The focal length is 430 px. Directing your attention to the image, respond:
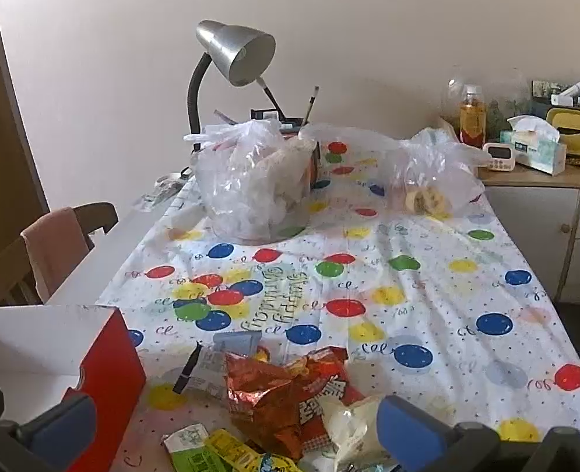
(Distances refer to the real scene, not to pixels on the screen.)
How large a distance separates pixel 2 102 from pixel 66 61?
1679mm

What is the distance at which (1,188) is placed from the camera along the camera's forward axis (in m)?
2.26

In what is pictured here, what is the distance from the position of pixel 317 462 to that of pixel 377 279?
1.013ft

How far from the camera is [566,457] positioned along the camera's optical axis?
6.9cm

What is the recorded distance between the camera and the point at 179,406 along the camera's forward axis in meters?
0.43

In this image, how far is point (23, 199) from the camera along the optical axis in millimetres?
2474

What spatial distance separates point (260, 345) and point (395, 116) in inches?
33.00

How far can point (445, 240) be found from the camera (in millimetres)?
702

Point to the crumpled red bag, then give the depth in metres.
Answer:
(282, 401), 0.346 metres

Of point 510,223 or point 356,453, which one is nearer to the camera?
point 356,453

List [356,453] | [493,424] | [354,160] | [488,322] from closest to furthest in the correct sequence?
[356,453]
[493,424]
[488,322]
[354,160]

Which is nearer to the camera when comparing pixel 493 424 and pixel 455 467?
pixel 455 467

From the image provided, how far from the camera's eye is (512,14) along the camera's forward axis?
97.7cm

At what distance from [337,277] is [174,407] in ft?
0.99

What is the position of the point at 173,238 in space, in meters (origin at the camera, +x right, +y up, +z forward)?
(-0.219, -0.002, 0.802)

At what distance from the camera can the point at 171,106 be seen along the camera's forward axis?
1156 millimetres

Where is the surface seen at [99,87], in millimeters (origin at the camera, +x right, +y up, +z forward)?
(-537, 453, 1137)

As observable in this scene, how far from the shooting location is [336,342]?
0.51 m
